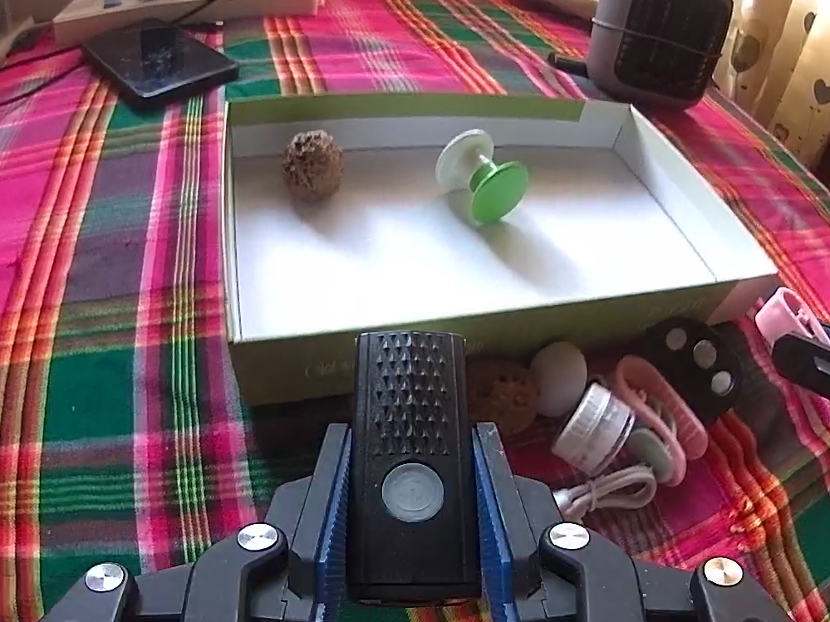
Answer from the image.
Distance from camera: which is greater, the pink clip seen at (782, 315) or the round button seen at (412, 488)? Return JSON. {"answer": "pink clip"}
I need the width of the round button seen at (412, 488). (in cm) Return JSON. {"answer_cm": 1.3}
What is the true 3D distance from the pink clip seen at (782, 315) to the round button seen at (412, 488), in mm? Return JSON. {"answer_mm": 168}
